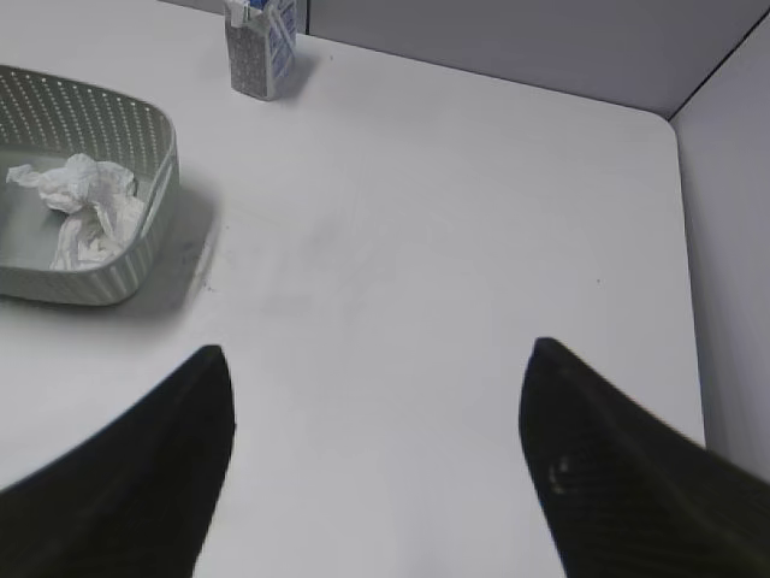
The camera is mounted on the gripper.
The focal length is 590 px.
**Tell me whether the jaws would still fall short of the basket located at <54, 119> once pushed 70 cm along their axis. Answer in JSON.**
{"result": false}

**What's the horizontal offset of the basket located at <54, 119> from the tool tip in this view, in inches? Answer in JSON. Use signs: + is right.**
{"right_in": -9.4}

